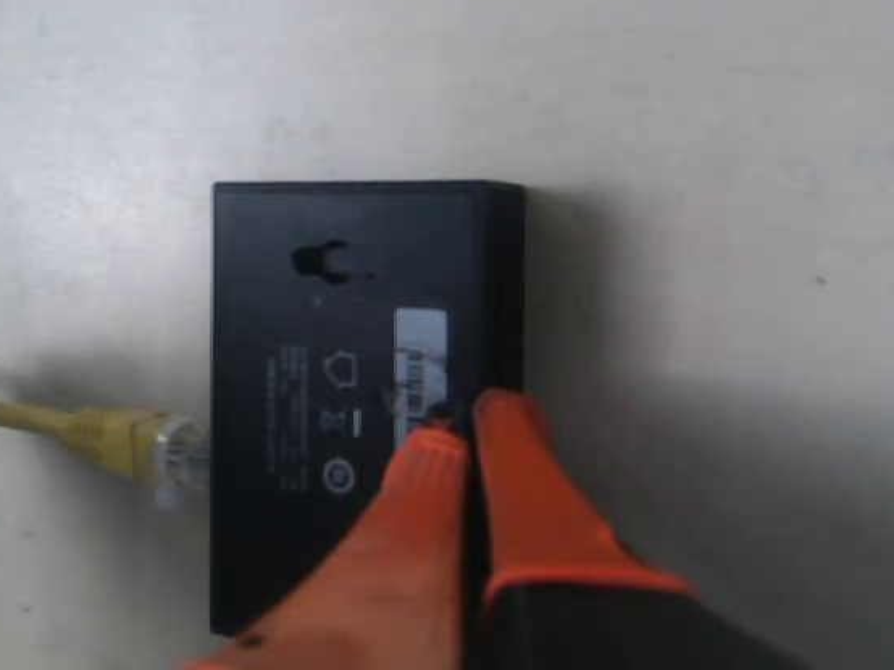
Straight-line range from the fingertips to the box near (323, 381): 3 cm.
